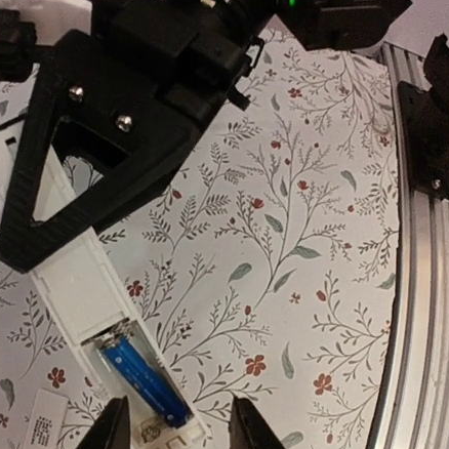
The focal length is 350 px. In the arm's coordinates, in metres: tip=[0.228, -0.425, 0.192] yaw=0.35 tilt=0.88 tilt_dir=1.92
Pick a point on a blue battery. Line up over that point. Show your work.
Blue battery: pixel (154, 389)
Going straight down, the gripper lands at: (180, 410)
Gap right in the image ~ -0.010 m
Gap up in the image ~ 0.008 m
Image right, in the arm's axes = (cos(yaw), sin(yaw)) = (cos(0.35), sin(0.35)) = (0.939, 0.343)
Image up, in the arm's axes = (-sin(yaw), cos(yaw)) = (-0.343, 0.939)
Move = gap right * image right + gap up * image up = -0.010 * (0.939, 0.343) + 0.008 * (-0.343, 0.939) = (-0.012, 0.004) m
Target = tip + move = (0.228, -0.425) + (-0.012, 0.004) = (0.216, -0.421) m
Length of the move = sqrt((-0.012)**2 + 0.004**2) = 0.013 m
Lined up before moving (within 0.02 m)? 0.013 < 0.02, so yes
